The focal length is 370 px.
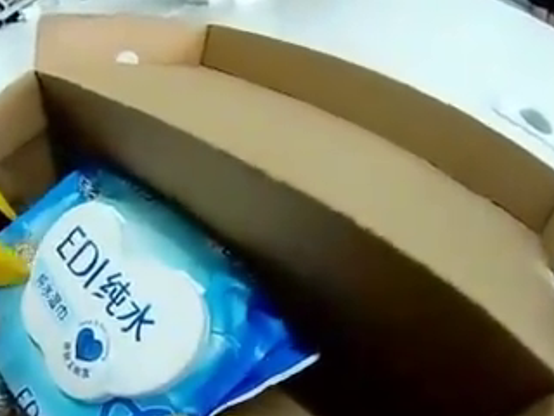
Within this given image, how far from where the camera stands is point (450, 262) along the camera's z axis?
0.289 feet

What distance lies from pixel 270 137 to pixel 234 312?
0.07 meters

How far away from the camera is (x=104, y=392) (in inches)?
4.44

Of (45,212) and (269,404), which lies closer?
(269,404)

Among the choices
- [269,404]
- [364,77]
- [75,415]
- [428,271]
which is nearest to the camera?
[428,271]

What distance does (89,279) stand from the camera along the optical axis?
14.1cm

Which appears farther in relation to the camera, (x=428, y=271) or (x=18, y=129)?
(x=18, y=129)

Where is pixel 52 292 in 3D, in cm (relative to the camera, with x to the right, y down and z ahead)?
(-10.2, 3.7, 14.1)

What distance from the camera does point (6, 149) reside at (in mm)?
183

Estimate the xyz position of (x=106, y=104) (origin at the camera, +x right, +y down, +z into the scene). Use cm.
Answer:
(-7.4, -4.9, 14.7)

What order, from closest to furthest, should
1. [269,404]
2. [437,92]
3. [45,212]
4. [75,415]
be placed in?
[75,415] → [269,404] → [45,212] → [437,92]

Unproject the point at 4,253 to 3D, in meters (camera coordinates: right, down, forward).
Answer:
(-0.132, 0.019, 0.141)

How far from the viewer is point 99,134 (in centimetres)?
16.6

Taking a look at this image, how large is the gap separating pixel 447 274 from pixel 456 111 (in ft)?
0.51

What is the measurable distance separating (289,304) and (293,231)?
0.04 m

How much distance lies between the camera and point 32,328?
0.432 feet

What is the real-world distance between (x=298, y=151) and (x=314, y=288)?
4.9cm

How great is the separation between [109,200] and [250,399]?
0.12m

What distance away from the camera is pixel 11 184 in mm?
195

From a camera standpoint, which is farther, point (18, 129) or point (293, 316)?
point (18, 129)

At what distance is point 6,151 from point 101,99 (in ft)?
0.33

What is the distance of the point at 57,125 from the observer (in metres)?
0.20

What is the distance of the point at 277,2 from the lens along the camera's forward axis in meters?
0.49
